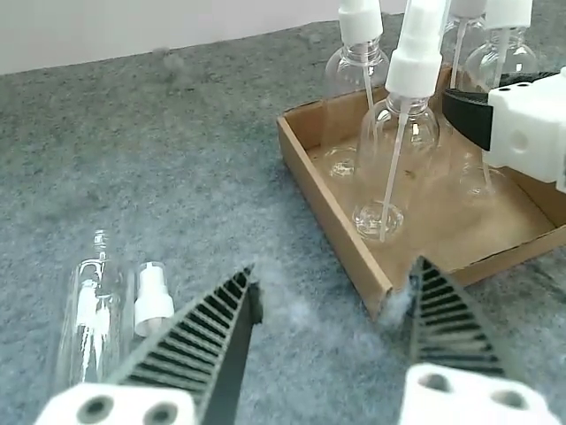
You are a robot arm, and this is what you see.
Q1. Looking at this photo, is pixel (x=187, y=196) or pixel (x=86, y=81) farther from where the picture was taken?
A1. pixel (x=86, y=81)

Q2. Estimate the real-world distance between pixel (x=454, y=112) and pixel (x=88, y=29). (in centimetres)
A2. 35.8

Q3. Estimate the camera's range to pixel (x=67, y=67). (in centimetres)
A3. 41.2

Q4. Relative to pixel (x=454, y=112), how far back does pixel (x=88, y=29) sit? (in centimetres)
A4. 17.2

Q5. i need the depth for pixel (x=396, y=115)
(in centimetres)
A5. 20.1

Q6. what depth is pixel (x=464, y=127) at
(in centimetres)
A6. 22.1

